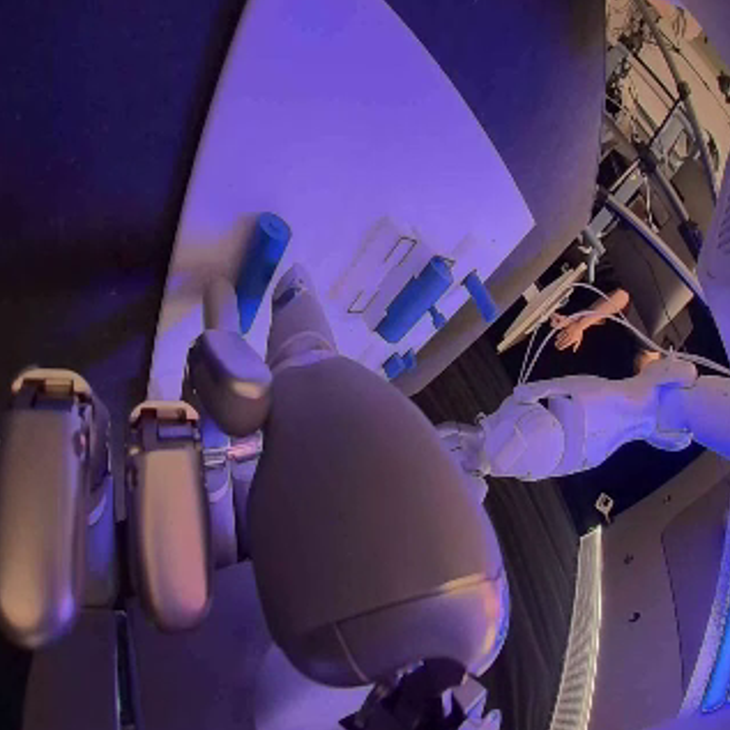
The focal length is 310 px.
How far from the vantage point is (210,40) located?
61 mm

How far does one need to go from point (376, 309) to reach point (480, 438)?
0.954 ft

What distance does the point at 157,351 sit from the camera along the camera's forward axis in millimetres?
129

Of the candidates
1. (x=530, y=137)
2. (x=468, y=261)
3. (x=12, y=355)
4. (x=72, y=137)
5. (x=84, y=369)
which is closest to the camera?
(x=72, y=137)

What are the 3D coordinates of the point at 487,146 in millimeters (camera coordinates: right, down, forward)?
(84, -111, 180)

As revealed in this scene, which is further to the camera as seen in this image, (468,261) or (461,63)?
(468,261)

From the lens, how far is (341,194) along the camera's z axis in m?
0.136

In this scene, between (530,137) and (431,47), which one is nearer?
(431,47)

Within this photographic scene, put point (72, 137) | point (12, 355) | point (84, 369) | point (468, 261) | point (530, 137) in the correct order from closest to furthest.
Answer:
point (72, 137) < point (12, 355) < point (84, 369) < point (530, 137) < point (468, 261)

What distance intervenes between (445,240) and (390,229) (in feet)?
0.280

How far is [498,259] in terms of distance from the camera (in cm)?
36.8

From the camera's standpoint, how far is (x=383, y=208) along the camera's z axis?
163 mm

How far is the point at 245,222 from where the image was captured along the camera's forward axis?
0.112 meters

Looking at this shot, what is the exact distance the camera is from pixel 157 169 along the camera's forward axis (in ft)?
0.253

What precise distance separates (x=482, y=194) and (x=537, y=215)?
18.7cm

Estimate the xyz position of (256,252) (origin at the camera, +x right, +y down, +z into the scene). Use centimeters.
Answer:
(-4.0, -3.5, 11.0)

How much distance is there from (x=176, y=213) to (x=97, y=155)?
35 millimetres

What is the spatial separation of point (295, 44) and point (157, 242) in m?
0.075

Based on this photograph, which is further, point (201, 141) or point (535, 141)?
point (535, 141)

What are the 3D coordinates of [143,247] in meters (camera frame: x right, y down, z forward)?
(-0.080, -0.037, 0.092)

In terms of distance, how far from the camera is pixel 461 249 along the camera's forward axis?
0.270m

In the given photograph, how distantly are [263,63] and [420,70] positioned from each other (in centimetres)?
7.0

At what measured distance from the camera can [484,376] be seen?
82.73 inches
